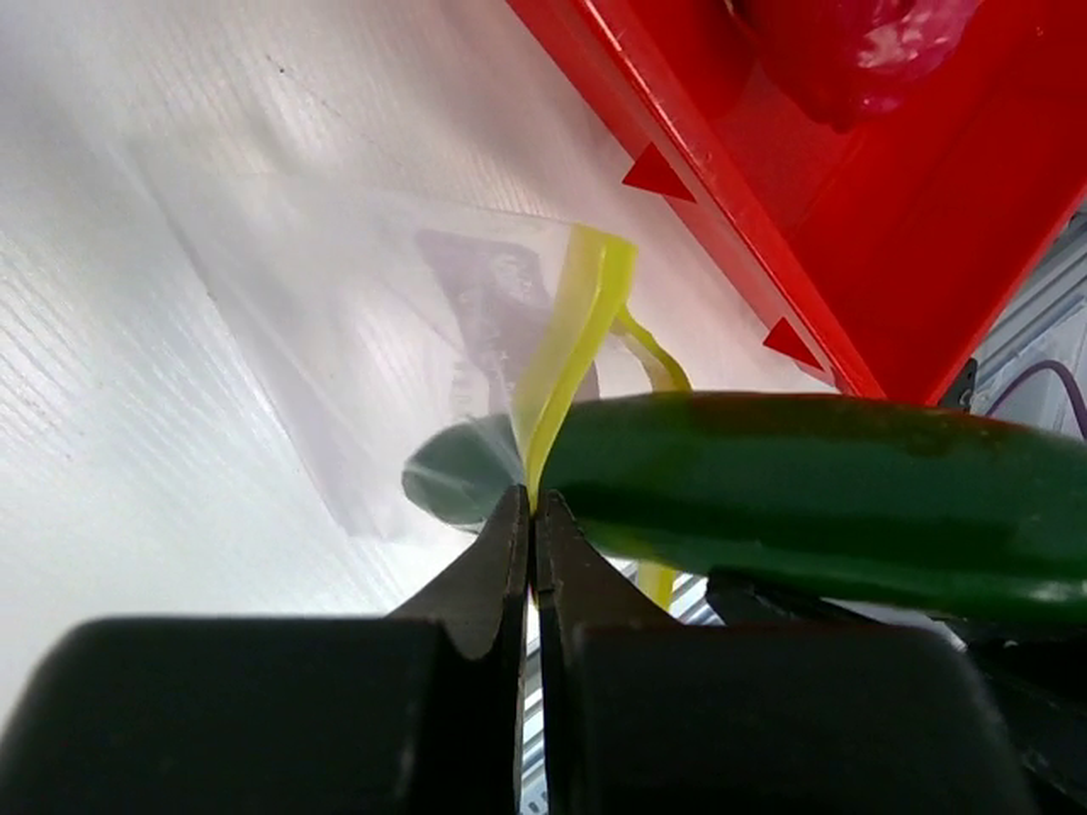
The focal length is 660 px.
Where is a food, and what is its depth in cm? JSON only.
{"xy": [833, 496], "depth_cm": 11.7}
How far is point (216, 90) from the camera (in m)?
0.199
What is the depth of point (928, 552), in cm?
11.1
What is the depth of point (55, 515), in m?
0.224
